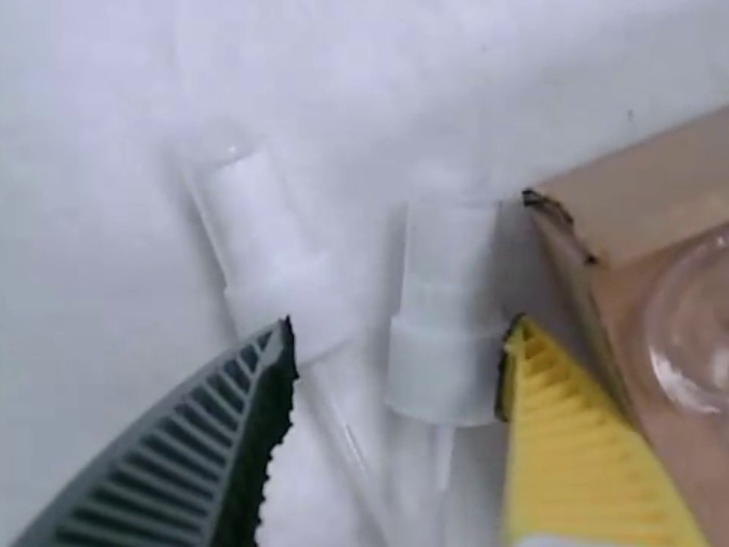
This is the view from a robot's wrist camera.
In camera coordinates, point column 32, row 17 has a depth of 5.5 inches.
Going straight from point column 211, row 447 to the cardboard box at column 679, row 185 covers 3.1 inches.
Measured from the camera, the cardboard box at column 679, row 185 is 3.9 inches away.
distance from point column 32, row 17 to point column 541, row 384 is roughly 4.9 inches
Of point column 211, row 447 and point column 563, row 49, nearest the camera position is point column 211, row 447.
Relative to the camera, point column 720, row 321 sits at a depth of 5.2 inches.
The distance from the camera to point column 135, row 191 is 5.7 inches.
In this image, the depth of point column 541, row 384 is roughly 4.4 inches.
